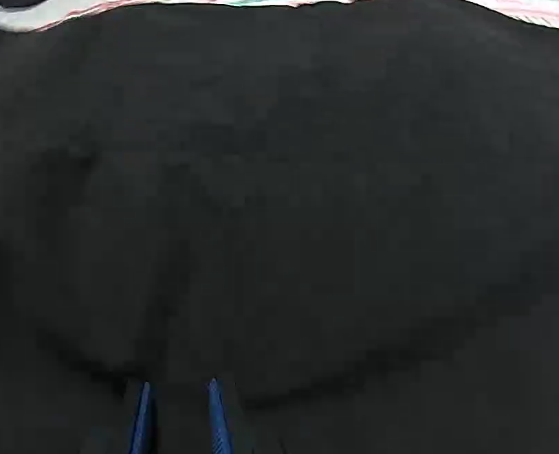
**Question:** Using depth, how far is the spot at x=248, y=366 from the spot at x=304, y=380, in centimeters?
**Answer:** 1.7 centimeters.

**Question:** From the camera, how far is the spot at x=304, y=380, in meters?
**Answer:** 0.114 meters.

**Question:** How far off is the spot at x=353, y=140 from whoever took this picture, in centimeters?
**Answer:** 16.3 centimeters.

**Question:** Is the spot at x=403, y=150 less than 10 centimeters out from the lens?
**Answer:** No.

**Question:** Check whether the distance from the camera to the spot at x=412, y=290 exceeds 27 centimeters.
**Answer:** No.

